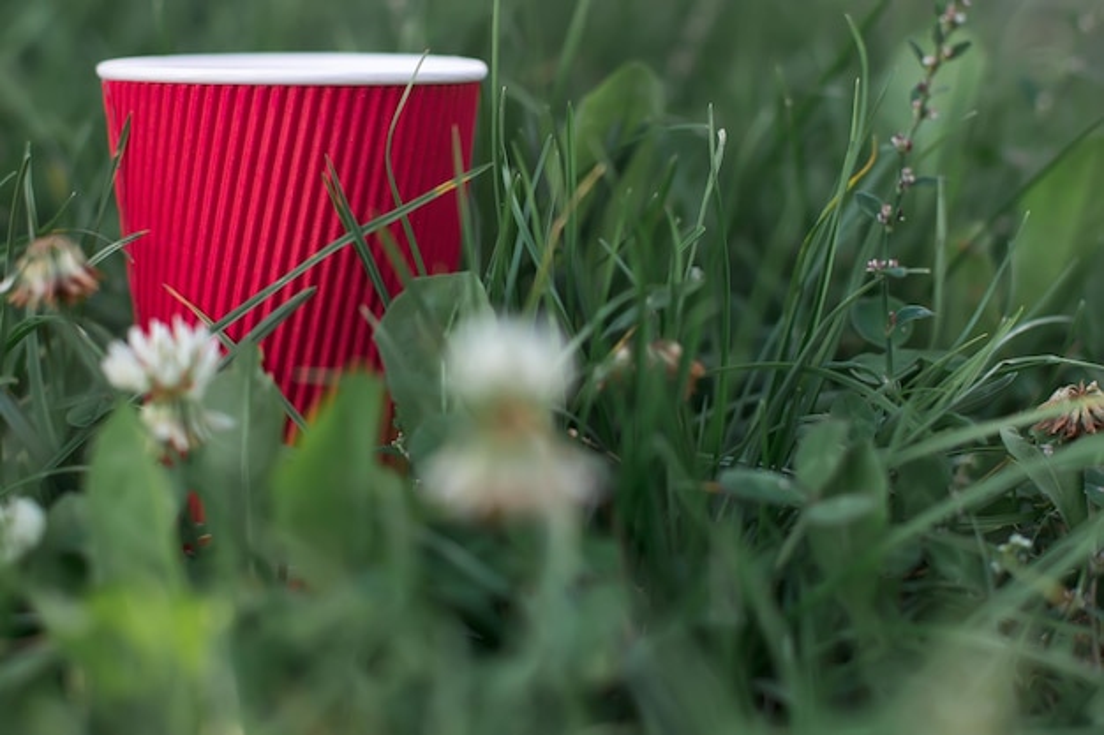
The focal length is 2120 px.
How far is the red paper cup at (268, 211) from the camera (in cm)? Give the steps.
Edge pixels: (96, 70), (486, 70)
Actual size ~ 8.0 cm
Apparent size = 486 - 96 = 390 px
Distance = focal length * actual size / apparent size = 2120 * 8.0 / 390 = 43.5 cm
